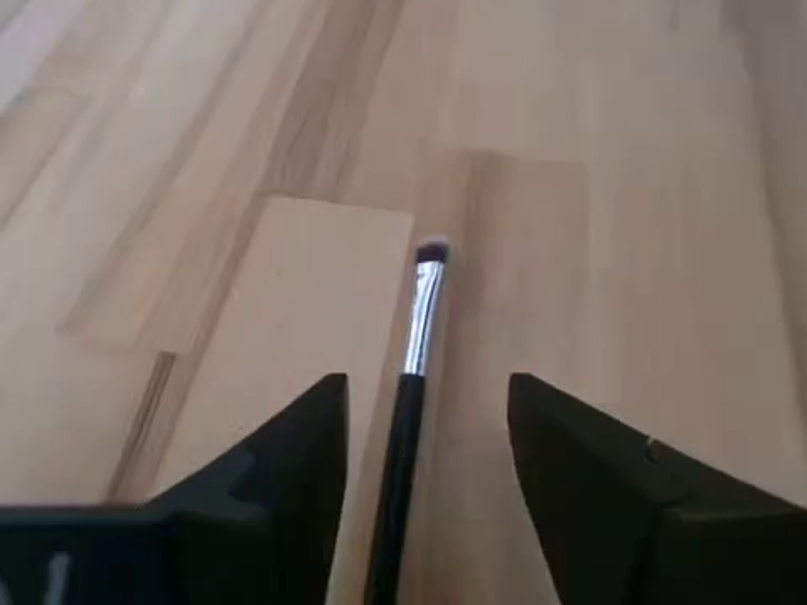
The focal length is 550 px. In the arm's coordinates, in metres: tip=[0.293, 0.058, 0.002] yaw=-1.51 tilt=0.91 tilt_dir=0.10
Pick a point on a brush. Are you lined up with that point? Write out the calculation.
Brush: at (411, 363)
Spot straight below the gripper: (430, 424)
Error right in the image ~ -0.004 m
Error up in the image ~ 0.015 m
Image right, in the arm's axes = (cos(yaw), sin(yaw)) = (cos(-1.51), sin(-1.51)) = (0.061, -0.998)
Image up, in the arm's axes = (-sin(yaw), cos(yaw)) = (0.998, 0.061)
Move = error right * image right + error up * image up = -0.004 * (0.061, -0.998) + 0.015 * (0.998, 0.061) = (0.015, 0.005) m
New position = tip + move = (0.293, 0.058) + (0.015, 0.005) = (0.308, 0.063) m
Distance to move = sqrt(0.015**2 + 0.005**2) = 0.016 m
Lined up (within 0.02 m)? 0.016 < 0.02, so yes
